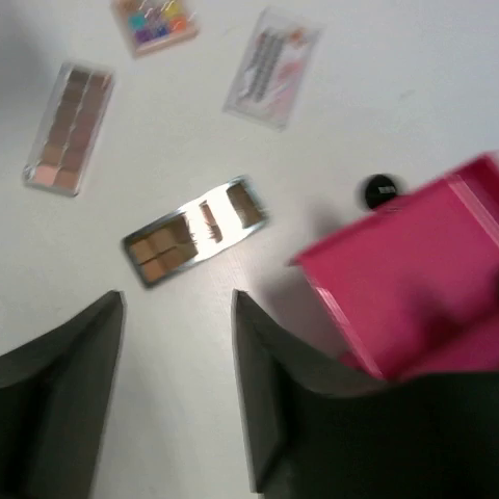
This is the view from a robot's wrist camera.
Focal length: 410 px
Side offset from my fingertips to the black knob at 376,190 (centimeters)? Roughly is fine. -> 14 centimeters right, more or less.
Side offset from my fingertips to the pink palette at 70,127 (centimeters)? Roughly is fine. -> 12 centimeters left, more or less.
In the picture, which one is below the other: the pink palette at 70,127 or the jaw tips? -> The jaw tips appear below the pink palette at 70,127 in the picture.
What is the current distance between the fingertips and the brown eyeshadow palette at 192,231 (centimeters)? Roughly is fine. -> approx 23 centimeters
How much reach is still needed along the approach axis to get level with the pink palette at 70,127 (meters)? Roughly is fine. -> The pink palette at 70,127: 0.26 meters.
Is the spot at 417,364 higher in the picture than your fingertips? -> No.
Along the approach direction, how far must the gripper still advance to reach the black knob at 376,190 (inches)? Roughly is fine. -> That'd be 6 inches.
